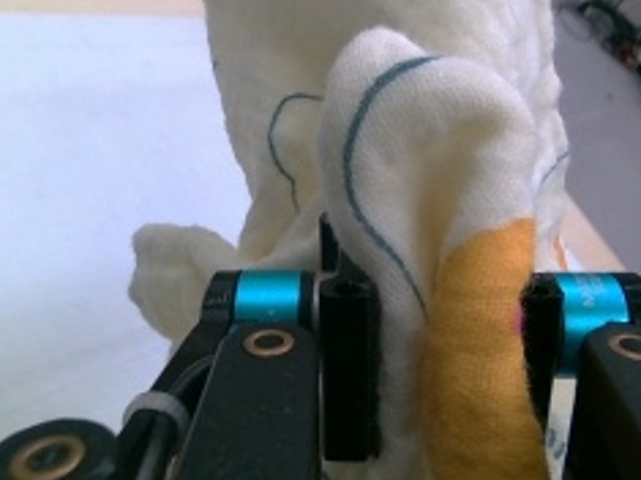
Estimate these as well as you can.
measured depth of the cloth at column 435, row 170 = 3.2 inches
real distance the spot at column 364, row 170 to the cloth at column 435, row 170 = 0.4 inches
the spot at column 475, row 265 camera range = 3.1 inches
far object the spot at column 456, row 126 vs the spot at column 23, row 159 = the spot at column 23, row 159
the spot at column 364, row 170 vs the spot at column 113, row 211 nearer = the spot at column 364, row 170
the spot at column 593, row 110 observed depth = 94.4 inches
